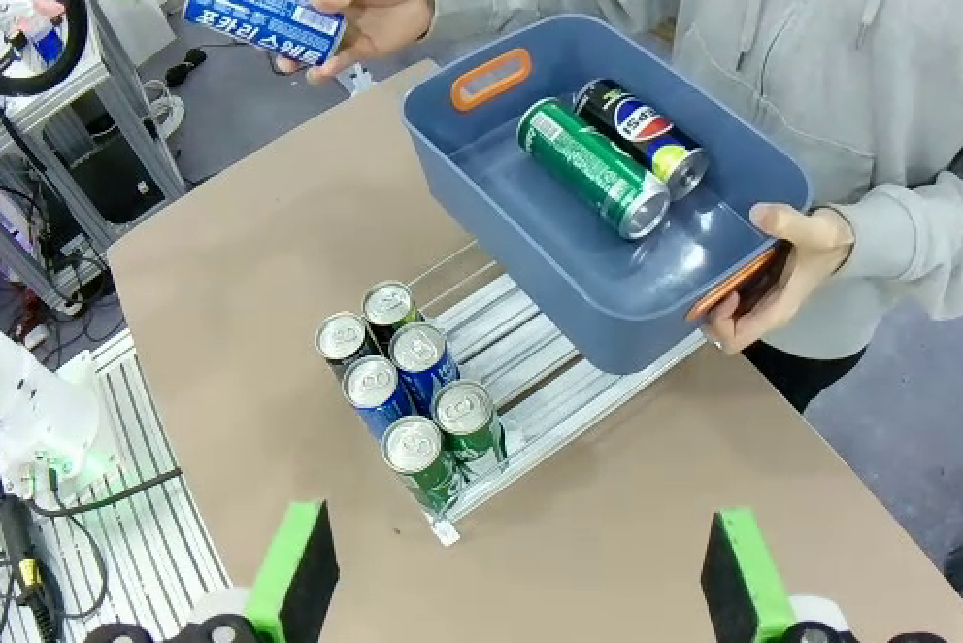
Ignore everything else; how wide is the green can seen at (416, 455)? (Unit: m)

The green can seen at (416, 455): about 0.048 meters.

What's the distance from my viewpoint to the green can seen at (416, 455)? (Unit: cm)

The green can seen at (416, 455) sits about 57.7 centimeters away.

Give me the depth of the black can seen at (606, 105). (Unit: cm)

54.5 centimeters from the camera.

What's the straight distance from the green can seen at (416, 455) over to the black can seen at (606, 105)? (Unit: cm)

I get 32.9 centimeters.

